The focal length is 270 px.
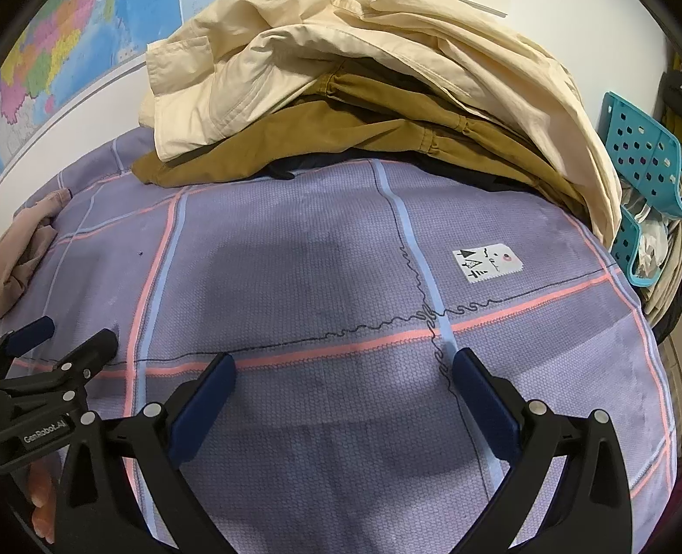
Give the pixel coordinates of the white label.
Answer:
(488, 262)

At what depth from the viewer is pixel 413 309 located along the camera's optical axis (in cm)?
13.2

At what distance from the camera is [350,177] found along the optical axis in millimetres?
197

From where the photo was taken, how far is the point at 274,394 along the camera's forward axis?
107mm

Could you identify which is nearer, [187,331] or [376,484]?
[376,484]

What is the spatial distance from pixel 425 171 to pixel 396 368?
0.166 metres

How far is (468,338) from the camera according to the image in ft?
0.396

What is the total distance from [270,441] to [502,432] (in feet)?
0.292

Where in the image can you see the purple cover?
[298, 266]

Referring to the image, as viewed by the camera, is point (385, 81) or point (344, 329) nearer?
point (344, 329)

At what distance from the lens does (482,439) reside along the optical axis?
0.090m

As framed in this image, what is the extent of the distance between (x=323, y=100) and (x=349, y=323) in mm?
178

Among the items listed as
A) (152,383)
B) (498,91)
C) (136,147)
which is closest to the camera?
(152,383)

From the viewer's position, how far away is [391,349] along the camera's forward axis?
11.9 cm

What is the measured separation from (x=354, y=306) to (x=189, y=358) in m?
0.089

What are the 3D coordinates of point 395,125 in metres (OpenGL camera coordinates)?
(0.041, 0.113, -0.175)

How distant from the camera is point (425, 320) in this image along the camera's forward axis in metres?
0.128

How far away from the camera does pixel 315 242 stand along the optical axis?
15.9 cm

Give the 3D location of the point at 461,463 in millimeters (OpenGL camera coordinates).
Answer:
(51, -79, -85)
